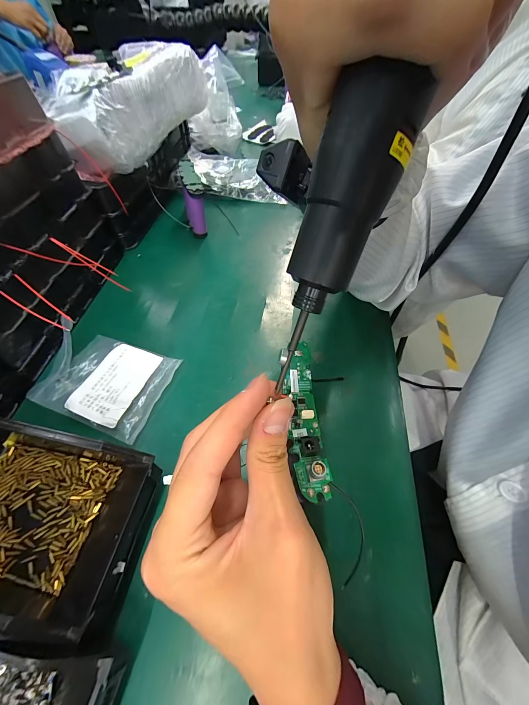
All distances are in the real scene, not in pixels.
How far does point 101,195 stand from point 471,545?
614 millimetres

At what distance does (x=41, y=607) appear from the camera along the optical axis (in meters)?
0.191

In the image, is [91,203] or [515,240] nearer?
[515,240]

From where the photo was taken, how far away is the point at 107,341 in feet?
1.063

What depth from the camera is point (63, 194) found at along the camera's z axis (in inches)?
12.42

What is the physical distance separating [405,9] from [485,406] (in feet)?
0.914

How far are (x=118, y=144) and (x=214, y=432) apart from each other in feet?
1.400

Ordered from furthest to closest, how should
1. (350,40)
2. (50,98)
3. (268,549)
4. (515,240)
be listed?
1. (50,98)
2. (515,240)
3. (268,549)
4. (350,40)

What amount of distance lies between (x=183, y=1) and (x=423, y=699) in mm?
2530

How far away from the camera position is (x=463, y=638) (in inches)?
12.38

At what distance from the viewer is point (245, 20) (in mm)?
911

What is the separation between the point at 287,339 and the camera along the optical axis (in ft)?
1.099

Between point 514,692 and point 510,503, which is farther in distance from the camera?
point 514,692

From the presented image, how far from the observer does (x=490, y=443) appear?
250mm

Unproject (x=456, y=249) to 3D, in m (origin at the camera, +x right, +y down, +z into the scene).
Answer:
(0.177, -0.095, 0.250)

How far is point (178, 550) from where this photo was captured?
108mm

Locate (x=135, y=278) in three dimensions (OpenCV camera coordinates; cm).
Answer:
(-19.6, -11.2, 41.4)

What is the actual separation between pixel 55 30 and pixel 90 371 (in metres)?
1.465

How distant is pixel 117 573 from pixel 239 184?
0.580 m

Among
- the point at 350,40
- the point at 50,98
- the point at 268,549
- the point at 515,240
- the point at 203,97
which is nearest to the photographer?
the point at 350,40

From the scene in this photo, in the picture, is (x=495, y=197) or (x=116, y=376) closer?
(x=495, y=197)

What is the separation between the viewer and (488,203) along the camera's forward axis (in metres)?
0.218

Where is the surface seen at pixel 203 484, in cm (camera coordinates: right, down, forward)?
(-2.5, 5.4, 11.1)
